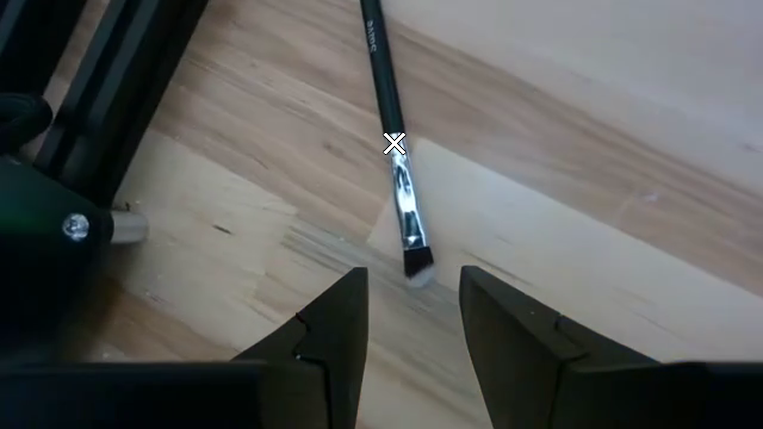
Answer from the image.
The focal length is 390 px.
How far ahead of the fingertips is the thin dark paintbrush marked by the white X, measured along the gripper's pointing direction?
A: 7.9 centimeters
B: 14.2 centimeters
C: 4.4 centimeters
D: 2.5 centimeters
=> C
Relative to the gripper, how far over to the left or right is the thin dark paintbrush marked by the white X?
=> left by 0.7 centimeters
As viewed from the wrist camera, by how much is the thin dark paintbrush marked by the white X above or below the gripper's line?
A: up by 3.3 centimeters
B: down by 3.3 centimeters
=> A
